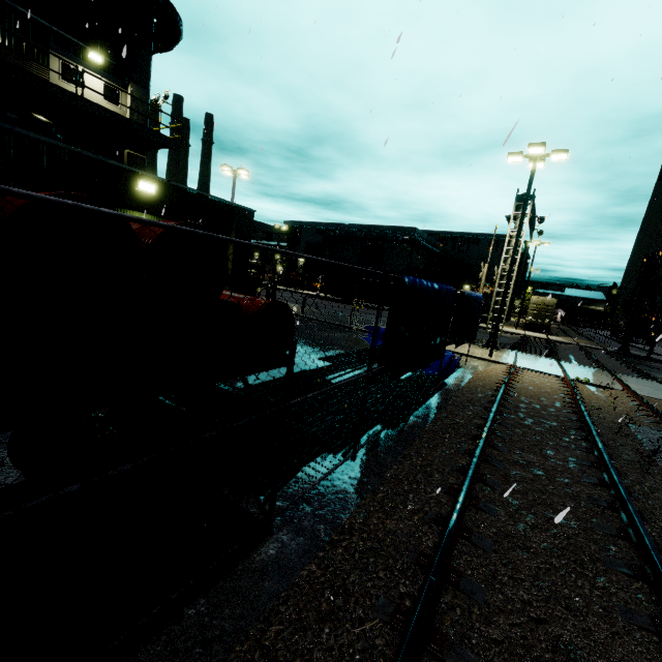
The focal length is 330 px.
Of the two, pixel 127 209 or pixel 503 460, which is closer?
pixel 503 460

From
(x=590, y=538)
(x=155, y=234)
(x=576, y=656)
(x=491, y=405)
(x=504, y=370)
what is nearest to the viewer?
(x=155, y=234)

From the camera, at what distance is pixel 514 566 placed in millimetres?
3676

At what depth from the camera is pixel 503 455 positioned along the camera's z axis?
627 centimetres

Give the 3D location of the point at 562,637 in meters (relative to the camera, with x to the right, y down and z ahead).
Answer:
(2.06, 2.74, 2.95)

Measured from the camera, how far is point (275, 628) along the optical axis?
9.06 feet

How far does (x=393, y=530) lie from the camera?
3984 mm

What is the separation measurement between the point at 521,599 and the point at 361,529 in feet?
5.59

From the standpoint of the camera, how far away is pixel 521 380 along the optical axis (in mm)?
12984

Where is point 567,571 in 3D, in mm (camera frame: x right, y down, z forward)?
(2653, 2699, 3715)

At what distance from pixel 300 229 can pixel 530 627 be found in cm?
5410

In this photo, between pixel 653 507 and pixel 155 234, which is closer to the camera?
pixel 155 234

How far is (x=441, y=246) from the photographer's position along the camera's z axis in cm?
5394

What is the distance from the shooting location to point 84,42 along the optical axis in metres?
14.1

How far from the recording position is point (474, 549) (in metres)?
3.81

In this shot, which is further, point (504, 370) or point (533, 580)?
point (504, 370)

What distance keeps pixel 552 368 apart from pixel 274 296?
46.9 ft

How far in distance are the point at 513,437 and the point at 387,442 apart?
298 centimetres

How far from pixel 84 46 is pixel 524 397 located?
22.2 m

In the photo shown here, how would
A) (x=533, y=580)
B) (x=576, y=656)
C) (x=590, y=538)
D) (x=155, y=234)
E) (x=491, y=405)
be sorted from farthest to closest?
1. (x=491, y=405)
2. (x=590, y=538)
3. (x=533, y=580)
4. (x=576, y=656)
5. (x=155, y=234)

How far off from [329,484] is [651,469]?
6.93 meters

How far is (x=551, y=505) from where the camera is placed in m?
4.93

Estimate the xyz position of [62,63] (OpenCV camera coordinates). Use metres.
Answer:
(-11.01, -10.97, 13.58)
